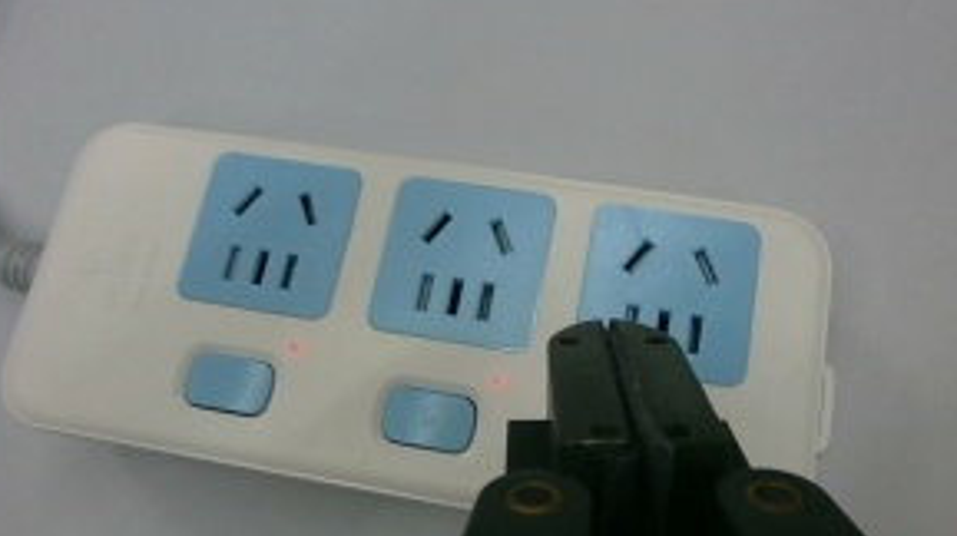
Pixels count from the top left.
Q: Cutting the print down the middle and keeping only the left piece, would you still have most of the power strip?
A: yes
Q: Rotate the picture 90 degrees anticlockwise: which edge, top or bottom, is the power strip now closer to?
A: bottom
